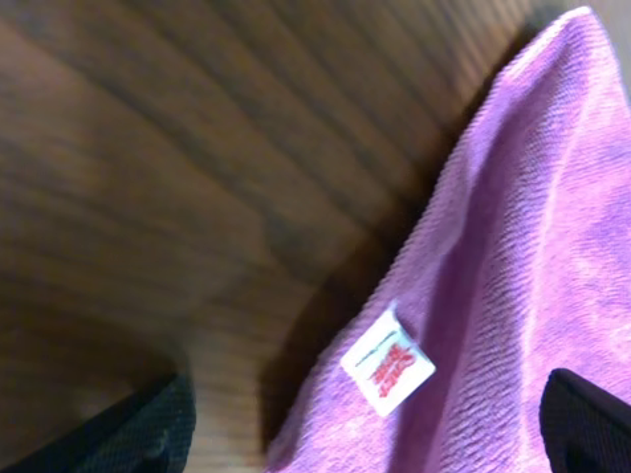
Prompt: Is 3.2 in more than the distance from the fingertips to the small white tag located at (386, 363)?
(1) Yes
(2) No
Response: (1) Yes

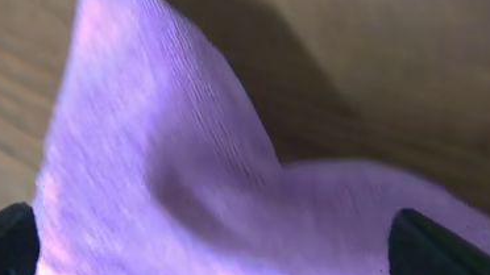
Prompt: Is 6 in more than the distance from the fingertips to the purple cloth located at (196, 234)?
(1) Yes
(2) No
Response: (1) Yes

